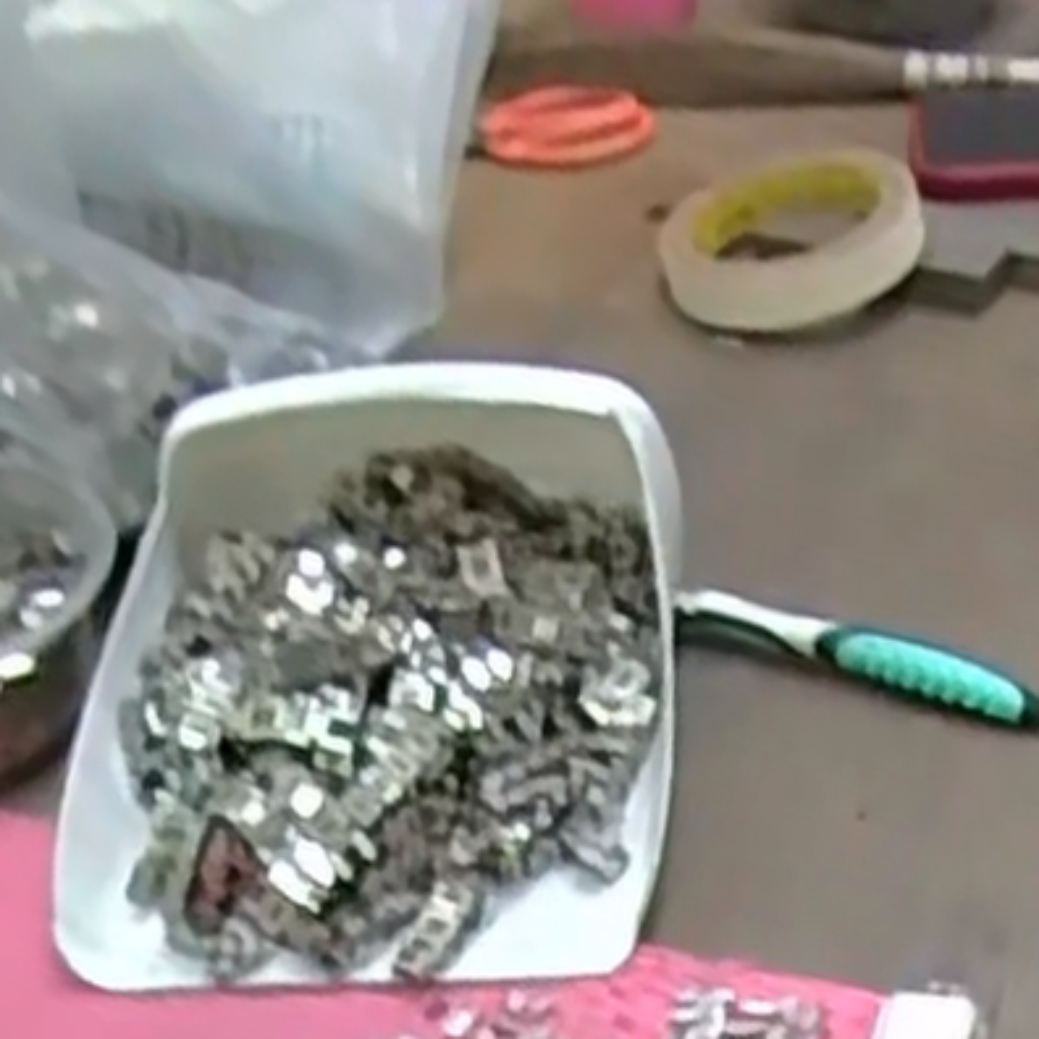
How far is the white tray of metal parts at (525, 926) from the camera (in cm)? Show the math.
Edges: (73, 733), (677, 729)
Physical size ≈ 16.0 cm
Size in pixels = sqrt((677 - 73)^2 + (733 - 729)^2) = 604 px
Focal length ≈ 2020 px
Distance = focal length * physical size / size in pixels = 2020 * 16.0 / 604 = 53.5 cm
